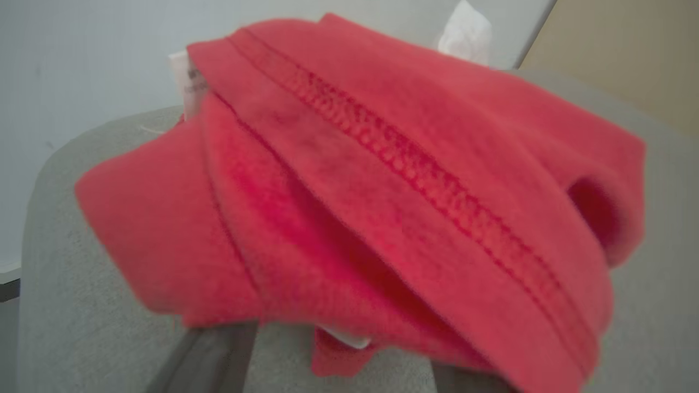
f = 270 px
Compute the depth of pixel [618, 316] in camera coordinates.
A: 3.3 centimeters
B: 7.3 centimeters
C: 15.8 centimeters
C
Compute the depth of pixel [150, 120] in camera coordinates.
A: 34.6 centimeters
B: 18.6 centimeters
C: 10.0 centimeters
B
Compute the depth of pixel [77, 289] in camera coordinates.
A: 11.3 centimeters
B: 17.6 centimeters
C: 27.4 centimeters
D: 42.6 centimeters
A
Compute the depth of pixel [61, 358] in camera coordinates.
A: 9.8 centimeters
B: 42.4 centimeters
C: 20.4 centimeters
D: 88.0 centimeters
A
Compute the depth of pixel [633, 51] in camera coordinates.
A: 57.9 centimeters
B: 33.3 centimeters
A
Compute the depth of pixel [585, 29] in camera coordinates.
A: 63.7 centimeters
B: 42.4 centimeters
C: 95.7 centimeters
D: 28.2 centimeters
A
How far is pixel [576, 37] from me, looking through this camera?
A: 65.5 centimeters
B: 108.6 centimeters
A
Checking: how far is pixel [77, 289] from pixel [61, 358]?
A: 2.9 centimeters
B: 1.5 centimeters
A
